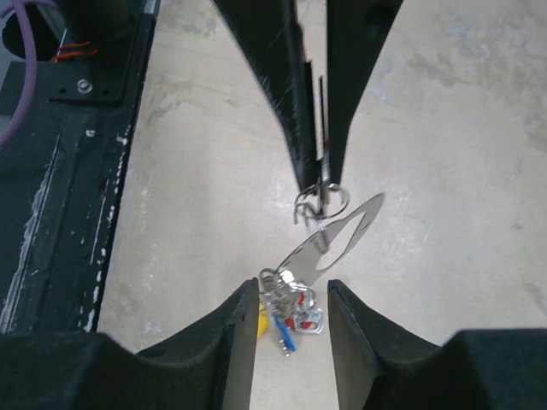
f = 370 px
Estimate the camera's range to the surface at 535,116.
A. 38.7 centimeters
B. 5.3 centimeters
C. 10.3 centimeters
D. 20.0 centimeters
A

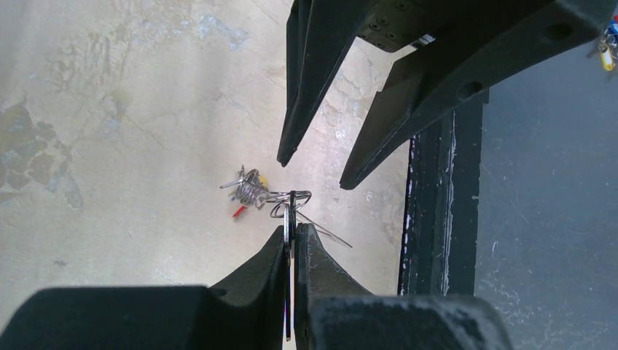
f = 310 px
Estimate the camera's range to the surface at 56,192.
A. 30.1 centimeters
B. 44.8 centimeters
A

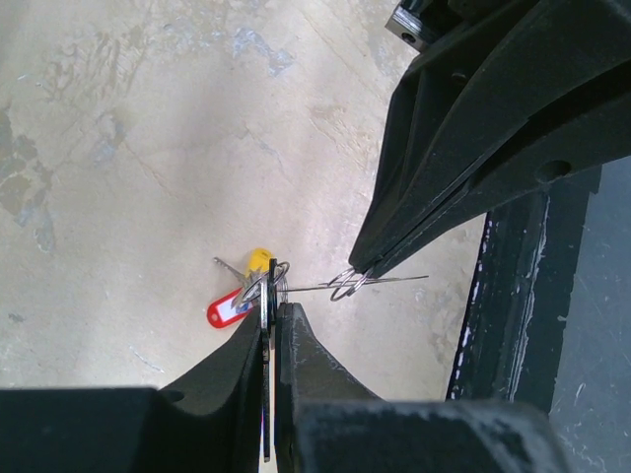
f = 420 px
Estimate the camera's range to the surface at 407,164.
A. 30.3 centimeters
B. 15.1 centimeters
B

